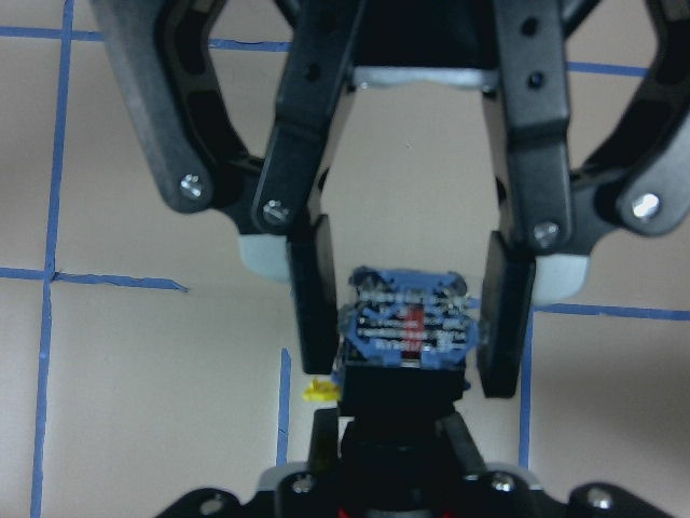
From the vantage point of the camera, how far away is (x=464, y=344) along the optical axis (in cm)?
13.0

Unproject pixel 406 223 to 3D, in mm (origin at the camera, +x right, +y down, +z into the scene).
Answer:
(59, -37, 501)

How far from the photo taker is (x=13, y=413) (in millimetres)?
491

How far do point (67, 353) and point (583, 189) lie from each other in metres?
0.52

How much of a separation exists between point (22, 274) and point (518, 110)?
1.753 feet

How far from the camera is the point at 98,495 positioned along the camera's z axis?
1.609 ft

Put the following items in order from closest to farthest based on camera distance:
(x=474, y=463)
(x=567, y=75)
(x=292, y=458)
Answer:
(x=567, y=75)
(x=474, y=463)
(x=292, y=458)

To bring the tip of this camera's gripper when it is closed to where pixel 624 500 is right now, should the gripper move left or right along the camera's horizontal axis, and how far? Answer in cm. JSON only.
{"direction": "right", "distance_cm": 4.5}

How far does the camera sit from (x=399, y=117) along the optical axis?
1.651ft

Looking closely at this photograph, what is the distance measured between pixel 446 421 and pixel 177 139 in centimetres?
10.5

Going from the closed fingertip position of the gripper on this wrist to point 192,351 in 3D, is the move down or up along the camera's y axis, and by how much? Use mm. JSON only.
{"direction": "down", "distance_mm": 32}

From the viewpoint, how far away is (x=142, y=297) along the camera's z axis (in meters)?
0.50

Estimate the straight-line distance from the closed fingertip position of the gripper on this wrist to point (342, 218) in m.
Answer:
0.35

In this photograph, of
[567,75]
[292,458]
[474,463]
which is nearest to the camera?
[567,75]

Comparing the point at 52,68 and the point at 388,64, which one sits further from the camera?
the point at 52,68

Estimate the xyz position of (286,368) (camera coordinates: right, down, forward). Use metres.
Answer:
(-0.061, 0.106, 0.495)

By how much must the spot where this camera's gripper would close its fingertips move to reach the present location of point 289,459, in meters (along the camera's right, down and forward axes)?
(-0.070, 0.138, 0.333)

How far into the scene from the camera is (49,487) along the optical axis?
1.607 feet

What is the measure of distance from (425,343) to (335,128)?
5.9 centimetres

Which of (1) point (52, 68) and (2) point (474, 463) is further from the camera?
(1) point (52, 68)

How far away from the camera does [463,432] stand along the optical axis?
0.460 feet

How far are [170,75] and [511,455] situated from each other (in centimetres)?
49.7

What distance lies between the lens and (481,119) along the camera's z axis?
1.656 feet

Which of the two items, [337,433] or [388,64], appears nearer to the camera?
[388,64]

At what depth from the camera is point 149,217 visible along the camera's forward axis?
19.59 inches

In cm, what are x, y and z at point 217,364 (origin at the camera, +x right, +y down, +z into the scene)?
(-12.9, 10.2, 49.5)
